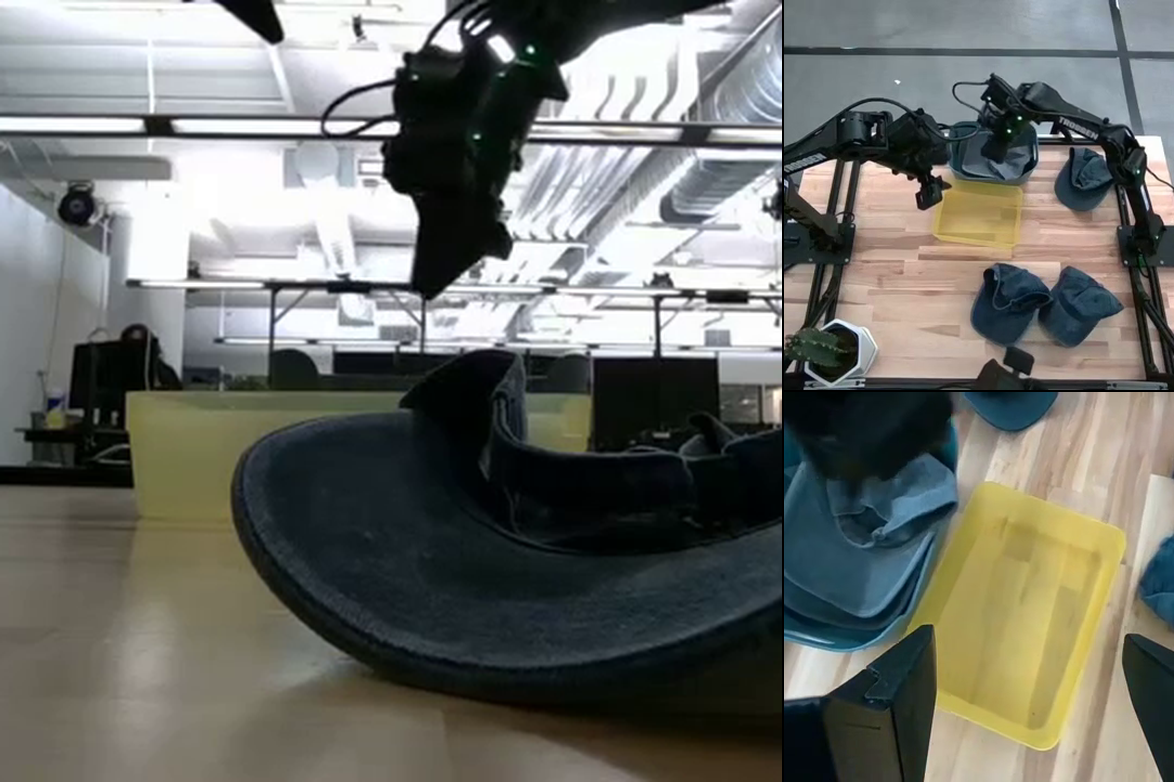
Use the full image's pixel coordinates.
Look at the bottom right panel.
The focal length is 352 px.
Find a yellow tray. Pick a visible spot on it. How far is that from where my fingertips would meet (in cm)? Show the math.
Where the fingertips would meet: at (1055, 651), depth ≈ 11.0 cm
Yellow tray: at (1031, 626), depth ≈ 43.9 cm
Forward = object depth - fingertip depth = 43.9 - 11.0 = 32.9 cm
Right of the fingertips ≈ 0.1 cm
Down from the fingertips ≈ 2.7 cm
Distance = sqrt(forward^2 + right^2 + down^2) = sqrt(32.9^2 + 0.1^2 + 2.7^2) = 33.0 cm
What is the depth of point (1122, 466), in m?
0.499
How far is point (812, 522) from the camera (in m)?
0.387
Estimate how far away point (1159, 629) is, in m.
0.442
